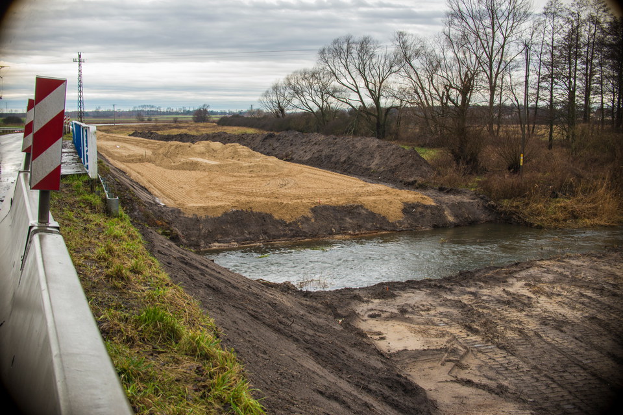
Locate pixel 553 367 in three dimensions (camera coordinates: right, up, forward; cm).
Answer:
(358, -237, 701)

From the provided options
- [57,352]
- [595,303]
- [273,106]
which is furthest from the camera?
[273,106]

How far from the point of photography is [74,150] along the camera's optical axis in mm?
18438

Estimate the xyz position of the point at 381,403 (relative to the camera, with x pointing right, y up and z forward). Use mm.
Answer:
(783, -2182, 5281)

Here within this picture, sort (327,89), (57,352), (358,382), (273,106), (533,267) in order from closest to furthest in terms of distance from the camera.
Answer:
(57,352)
(358,382)
(533,267)
(327,89)
(273,106)

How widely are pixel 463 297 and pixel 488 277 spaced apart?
184 centimetres

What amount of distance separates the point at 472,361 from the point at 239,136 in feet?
145

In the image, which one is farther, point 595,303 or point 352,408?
point 595,303

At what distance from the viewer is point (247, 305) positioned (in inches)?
280

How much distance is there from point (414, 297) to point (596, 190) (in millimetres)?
15005

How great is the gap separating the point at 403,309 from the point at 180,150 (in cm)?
2497

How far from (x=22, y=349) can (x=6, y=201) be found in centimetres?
477

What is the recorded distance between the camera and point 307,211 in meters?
18.2

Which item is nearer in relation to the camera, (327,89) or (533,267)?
(533,267)

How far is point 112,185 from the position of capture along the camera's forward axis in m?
15.0

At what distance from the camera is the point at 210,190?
810 inches

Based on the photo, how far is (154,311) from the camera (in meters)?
4.07

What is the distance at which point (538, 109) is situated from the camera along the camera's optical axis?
34.2 m

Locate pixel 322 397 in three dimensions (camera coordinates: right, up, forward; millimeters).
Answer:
(107, -1798, 4484)

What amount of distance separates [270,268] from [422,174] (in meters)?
16.1

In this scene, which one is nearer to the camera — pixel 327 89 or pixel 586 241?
pixel 586 241

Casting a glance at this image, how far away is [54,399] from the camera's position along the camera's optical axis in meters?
1.94

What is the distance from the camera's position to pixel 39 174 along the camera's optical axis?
3930 millimetres
